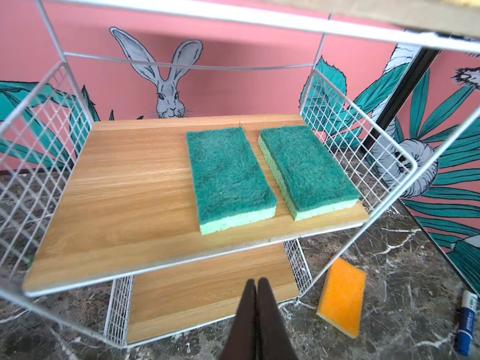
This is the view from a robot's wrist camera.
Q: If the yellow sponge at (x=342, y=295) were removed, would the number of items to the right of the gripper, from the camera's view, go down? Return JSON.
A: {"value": "yes"}
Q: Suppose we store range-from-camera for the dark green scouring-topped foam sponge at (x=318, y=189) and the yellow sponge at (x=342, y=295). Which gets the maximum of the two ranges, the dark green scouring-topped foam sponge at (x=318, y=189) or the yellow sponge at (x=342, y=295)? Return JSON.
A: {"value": "the yellow sponge"}
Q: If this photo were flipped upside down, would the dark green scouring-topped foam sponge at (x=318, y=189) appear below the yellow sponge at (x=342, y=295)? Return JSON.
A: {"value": "yes"}
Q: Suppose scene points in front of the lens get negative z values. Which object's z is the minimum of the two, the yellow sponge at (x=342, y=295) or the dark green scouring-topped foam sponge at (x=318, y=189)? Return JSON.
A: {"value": "the yellow sponge"}
